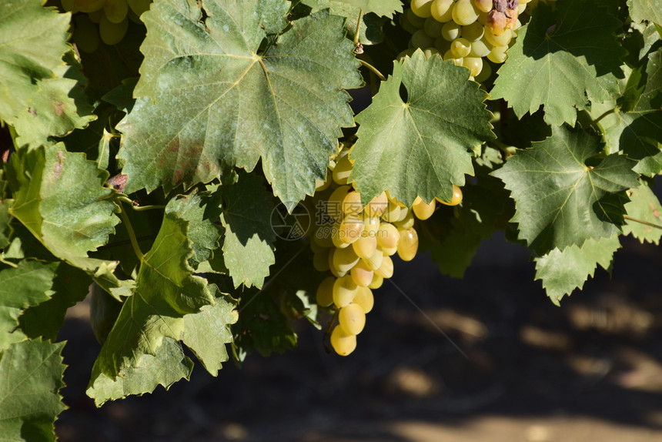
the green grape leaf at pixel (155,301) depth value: 548 millimetres
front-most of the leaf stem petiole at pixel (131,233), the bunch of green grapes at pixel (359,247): the leaf stem petiole
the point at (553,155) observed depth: 653 millimetres
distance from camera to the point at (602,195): 654 millimetres
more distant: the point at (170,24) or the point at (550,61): the point at (550,61)
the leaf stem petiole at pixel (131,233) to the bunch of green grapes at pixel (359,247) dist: 163 millimetres
